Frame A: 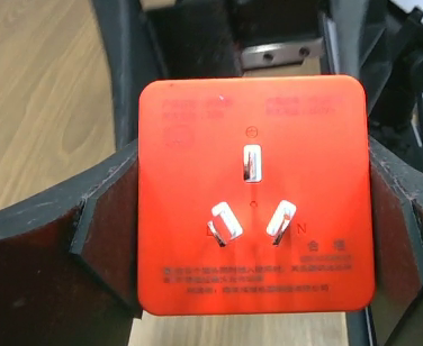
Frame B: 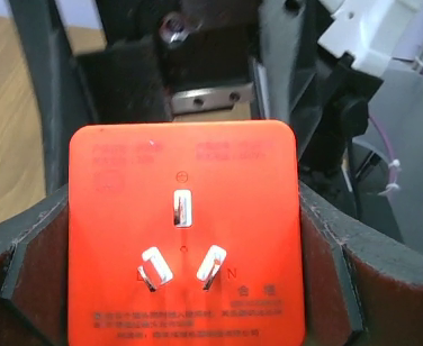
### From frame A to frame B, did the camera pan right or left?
right

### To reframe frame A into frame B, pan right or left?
right

